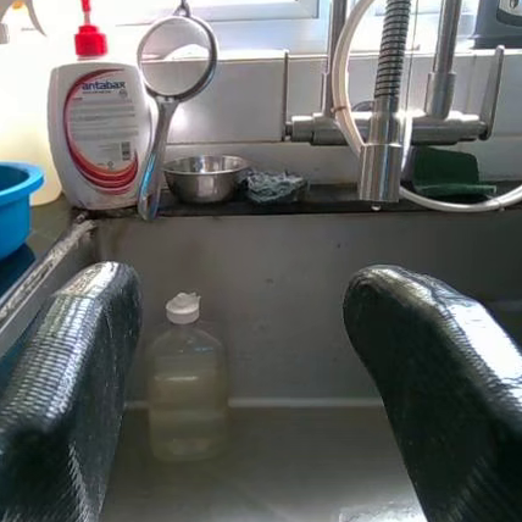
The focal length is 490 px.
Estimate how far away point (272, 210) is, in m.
0.463
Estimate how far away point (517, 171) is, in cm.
50.5
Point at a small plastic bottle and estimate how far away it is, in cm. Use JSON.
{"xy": [187, 377], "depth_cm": 45.9}
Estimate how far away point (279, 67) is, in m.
0.479
